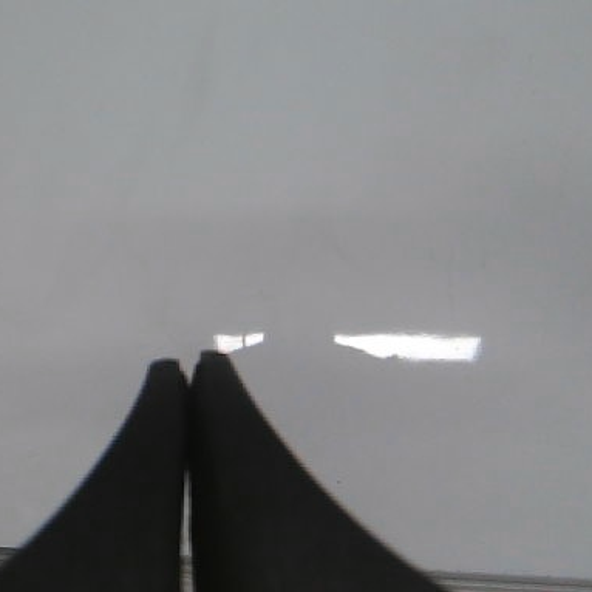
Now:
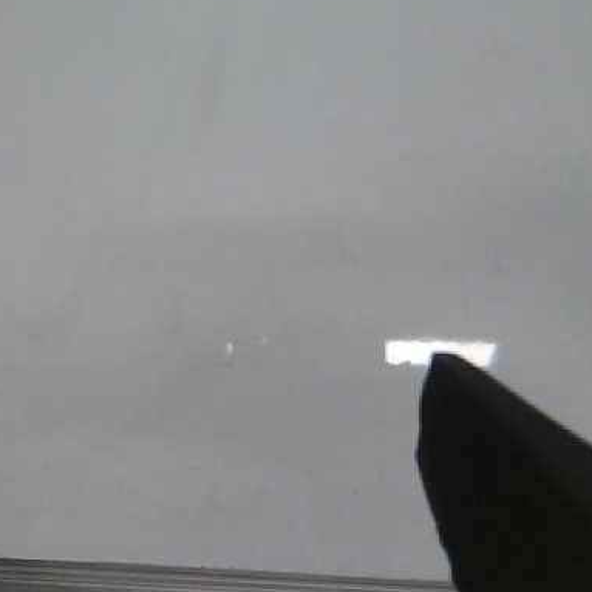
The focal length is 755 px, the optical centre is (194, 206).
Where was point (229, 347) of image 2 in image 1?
[218, 339]
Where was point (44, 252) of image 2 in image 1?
[30, 243]
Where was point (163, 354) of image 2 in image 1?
[148, 346]
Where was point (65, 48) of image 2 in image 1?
[54, 38]
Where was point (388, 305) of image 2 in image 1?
[374, 299]
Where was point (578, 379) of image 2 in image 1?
[562, 375]
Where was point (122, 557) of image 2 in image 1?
hidden
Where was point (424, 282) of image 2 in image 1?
[410, 276]
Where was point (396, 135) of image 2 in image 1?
[384, 129]
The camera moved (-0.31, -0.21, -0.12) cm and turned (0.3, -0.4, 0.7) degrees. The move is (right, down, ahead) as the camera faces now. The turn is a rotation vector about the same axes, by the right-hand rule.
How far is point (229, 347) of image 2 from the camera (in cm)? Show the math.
In image 1: (218, 339)
Lens distortion: small
With the camera's turn undone = (218, 339) rotated by (-0.3, 0.4, -0.7) degrees = (225, 343)
Shift in x = 225 - 229 = -4 px, too small to triangulate
Depth ≈ 33.6 cm
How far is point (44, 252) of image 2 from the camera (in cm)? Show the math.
In image 1: (30, 243)
Lens distortion: small
With the camera's turn undone = (30, 243) rotated by (-0.3, 0.4, -0.7) degrees = (36, 249)
Shift in x = 36 - 44 = -8 px, too small to triangulate
Depth ≈ 35.3 cm
